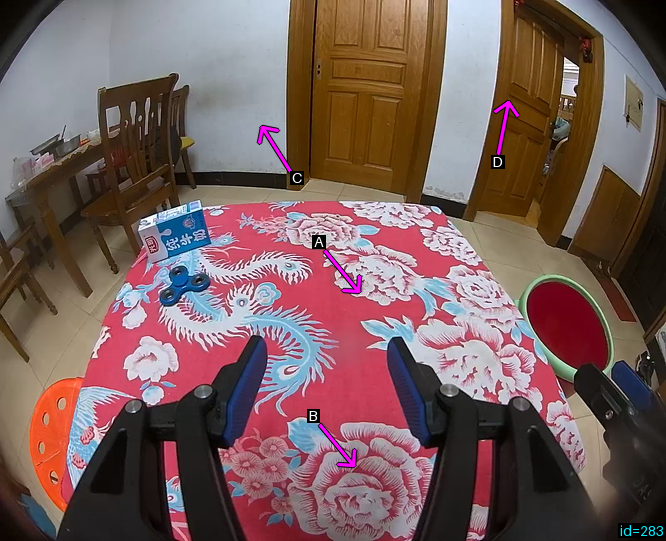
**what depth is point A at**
around 31.0 cm

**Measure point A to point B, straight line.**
around 19.8 cm

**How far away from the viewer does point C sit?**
around 156.9 cm

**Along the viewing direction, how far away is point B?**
around 16.3 cm

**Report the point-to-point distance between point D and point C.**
around 184.0 cm

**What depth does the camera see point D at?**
around 121.2 cm

